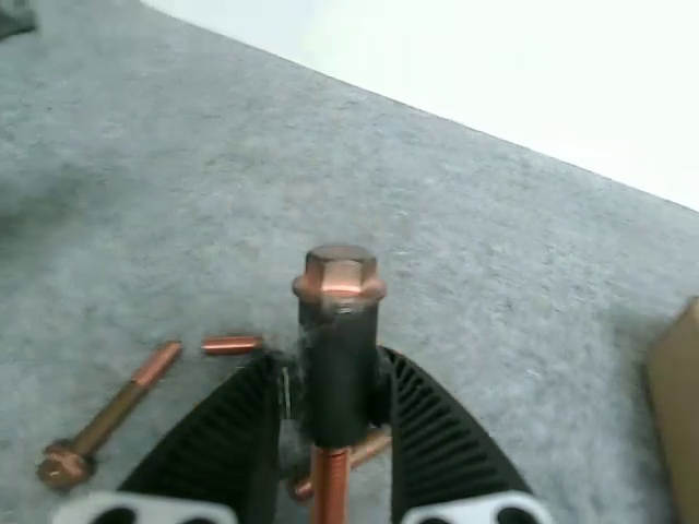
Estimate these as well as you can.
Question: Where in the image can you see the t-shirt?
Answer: I don't see any t-shirt in this image.

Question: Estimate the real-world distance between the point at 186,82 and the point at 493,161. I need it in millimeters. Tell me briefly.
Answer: 287 millimetres or so.

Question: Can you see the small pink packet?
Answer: no

